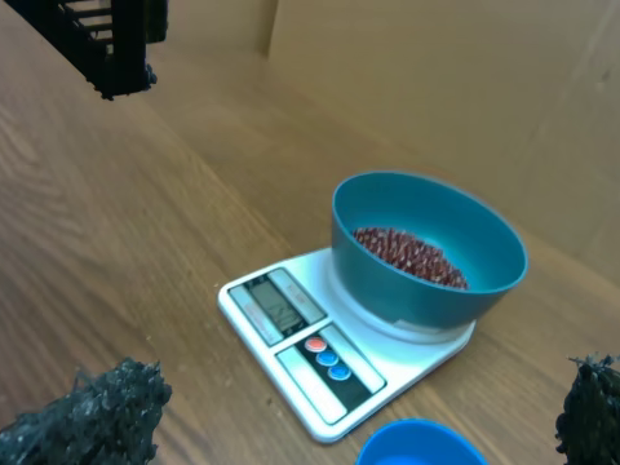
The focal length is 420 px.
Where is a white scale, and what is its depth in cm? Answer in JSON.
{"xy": [342, 361], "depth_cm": 31.3}
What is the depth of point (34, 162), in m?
0.432
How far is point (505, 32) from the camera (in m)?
0.612
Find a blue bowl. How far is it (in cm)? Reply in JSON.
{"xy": [382, 199], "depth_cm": 41.3}
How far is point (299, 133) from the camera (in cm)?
68.6
